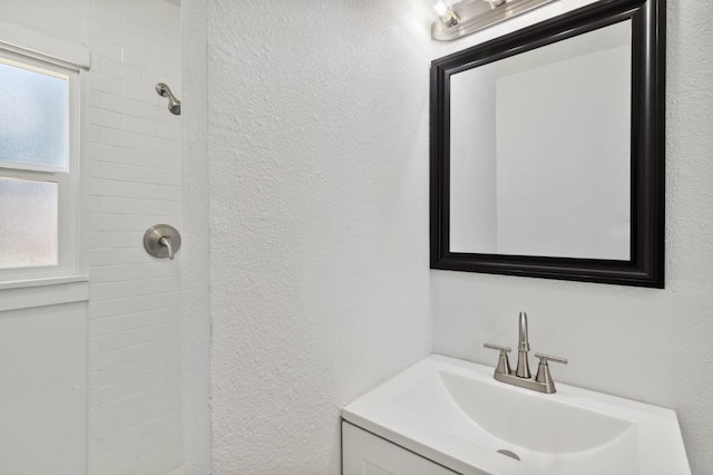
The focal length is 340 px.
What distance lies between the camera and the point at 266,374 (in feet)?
2.28

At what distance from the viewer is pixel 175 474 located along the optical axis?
170 centimetres

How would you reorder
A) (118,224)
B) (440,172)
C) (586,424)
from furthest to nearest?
(118,224), (440,172), (586,424)

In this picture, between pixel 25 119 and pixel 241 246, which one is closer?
pixel 241 246

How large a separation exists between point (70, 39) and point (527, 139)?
1845mm

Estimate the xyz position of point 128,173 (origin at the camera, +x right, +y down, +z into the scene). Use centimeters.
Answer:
(-106, -30, 156)

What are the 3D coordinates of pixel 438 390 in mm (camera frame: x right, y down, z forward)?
(256, 478, 1046)

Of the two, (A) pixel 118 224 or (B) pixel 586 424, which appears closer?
(B) pixel 586 424

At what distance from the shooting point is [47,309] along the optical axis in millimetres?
1355

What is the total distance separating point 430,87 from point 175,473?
2.17 metres

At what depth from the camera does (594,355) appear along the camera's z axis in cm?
95

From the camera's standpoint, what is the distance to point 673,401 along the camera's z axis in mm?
844

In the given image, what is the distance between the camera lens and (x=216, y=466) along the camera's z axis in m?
0.61

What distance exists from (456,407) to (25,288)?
1.64 m

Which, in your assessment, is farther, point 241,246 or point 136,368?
point 136,368

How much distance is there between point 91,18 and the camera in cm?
145

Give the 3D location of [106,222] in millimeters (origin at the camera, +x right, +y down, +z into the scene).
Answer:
(-1119, -67, 1499)

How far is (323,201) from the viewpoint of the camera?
2.69 ft

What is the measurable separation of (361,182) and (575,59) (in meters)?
0.72

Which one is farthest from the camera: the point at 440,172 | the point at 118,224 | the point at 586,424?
the point at 118,224

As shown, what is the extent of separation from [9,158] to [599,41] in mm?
2083

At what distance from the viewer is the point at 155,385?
1.66m

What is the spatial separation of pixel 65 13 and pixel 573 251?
2.11 m
